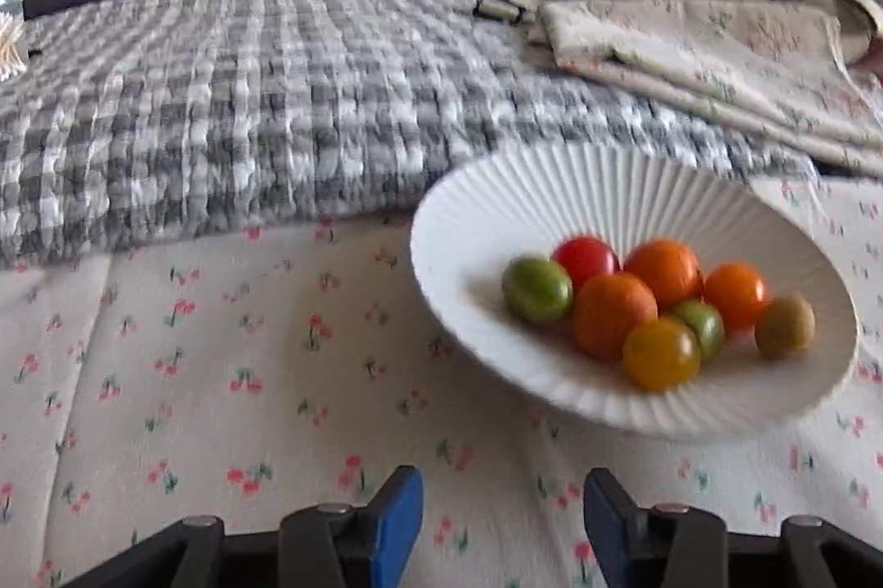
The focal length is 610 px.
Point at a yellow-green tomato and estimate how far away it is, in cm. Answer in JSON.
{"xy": [659, 353], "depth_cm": 22.7}
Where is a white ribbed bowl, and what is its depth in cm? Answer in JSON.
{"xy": [518, 201], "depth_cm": 32.2}
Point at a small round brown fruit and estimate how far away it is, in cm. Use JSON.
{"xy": [783, 331], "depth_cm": 24.4}
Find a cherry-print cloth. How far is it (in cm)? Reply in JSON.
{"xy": [39, 420], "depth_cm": 21.3}
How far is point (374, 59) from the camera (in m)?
0.38
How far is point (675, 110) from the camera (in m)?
0.41
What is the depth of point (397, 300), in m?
0.29
